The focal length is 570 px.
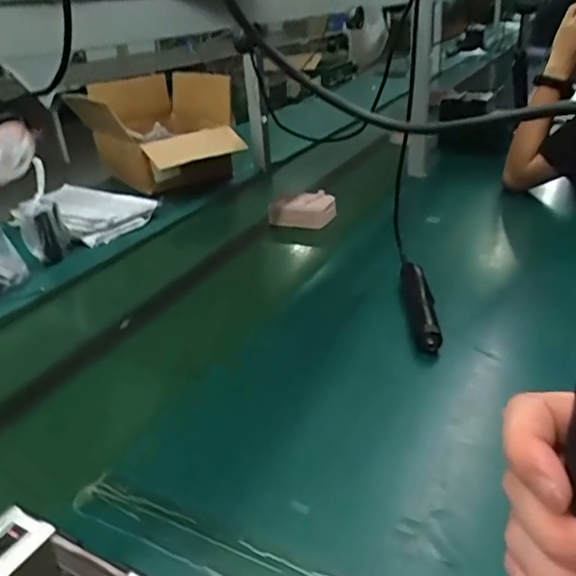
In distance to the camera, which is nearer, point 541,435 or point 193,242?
point 541,435

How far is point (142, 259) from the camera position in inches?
43.46

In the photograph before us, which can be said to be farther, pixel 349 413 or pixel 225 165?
pixel 225 165

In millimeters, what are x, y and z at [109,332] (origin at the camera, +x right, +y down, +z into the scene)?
(-262, 66, 835)

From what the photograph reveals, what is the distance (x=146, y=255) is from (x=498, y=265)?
1.046m

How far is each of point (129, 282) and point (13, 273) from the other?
0.724 ft

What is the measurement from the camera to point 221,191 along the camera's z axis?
4.930 feet

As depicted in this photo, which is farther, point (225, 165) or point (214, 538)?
point (225, 165)

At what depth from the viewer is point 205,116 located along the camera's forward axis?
5.102 ft

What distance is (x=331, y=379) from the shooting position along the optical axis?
759 mm

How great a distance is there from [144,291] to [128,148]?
0.422 meters

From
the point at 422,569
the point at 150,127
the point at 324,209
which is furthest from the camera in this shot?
the point at 150,127

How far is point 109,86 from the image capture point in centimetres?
165.6

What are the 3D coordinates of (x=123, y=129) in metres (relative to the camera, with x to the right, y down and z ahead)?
(-0.388, -0.372, 1.337)

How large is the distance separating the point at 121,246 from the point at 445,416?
0.754 metres

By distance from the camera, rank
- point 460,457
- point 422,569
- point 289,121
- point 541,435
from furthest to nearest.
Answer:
point 289,121, point 460,457, point 422,569, point 541,435

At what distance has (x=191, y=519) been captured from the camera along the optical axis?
1.738 ft

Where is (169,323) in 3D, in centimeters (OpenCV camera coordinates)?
(-17.9, 5.3, 86.0)

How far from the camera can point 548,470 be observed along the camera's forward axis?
0.658ft

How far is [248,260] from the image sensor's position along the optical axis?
102.0 cm

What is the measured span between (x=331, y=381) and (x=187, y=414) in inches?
7.93

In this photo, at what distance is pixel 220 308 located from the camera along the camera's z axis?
0.913 metres

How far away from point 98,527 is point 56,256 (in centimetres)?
68.1
